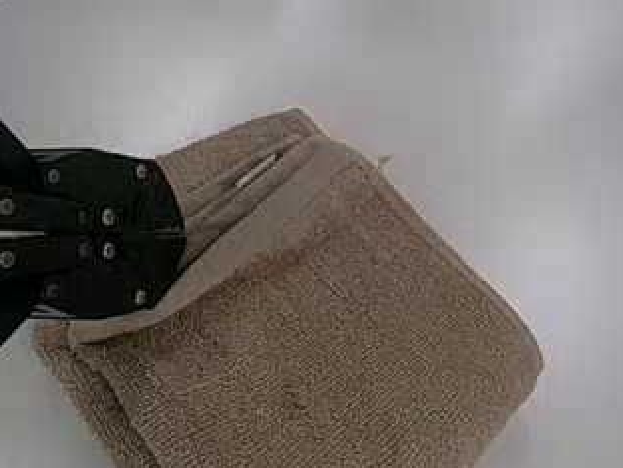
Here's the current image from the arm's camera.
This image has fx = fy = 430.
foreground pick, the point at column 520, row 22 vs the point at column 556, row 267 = the point at column 556, row 267
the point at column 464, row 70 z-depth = 37.9 cm
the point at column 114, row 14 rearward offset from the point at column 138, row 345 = 11.2 cm
